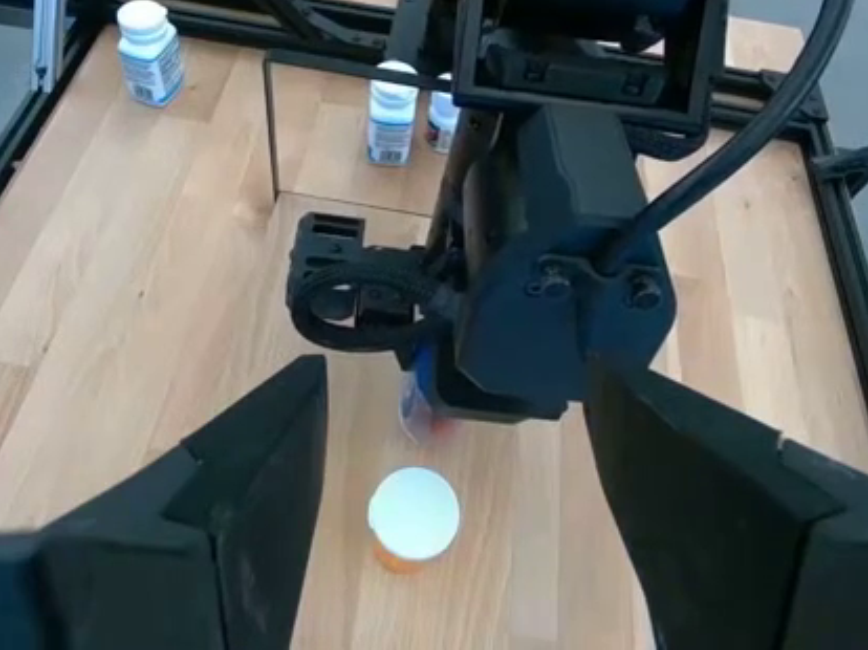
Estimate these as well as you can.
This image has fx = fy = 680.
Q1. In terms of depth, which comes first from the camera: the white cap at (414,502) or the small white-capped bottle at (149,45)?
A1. the white cap

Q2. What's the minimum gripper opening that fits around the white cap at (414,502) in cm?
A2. 4.6 cm

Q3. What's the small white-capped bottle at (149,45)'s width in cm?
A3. 5.1 cm

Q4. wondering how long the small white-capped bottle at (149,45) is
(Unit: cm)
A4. 9.2 cm

